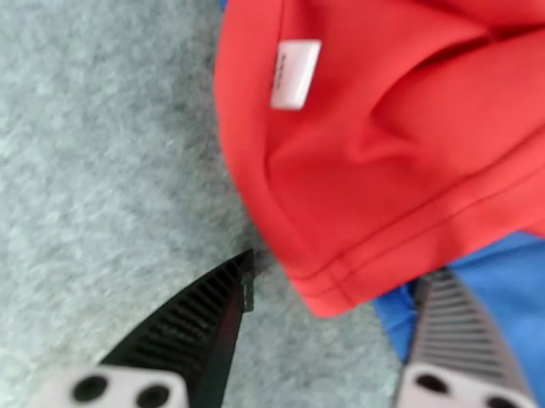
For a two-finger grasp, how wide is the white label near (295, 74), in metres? approx. 0.011 metres
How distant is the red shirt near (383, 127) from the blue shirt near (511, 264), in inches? approx. 2.2 inches
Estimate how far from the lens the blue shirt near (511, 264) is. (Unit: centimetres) approx. 11.4 centimetres
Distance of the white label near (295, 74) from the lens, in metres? approx. 0.104 metres
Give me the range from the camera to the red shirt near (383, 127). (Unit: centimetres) approx. 10.7 centimetres
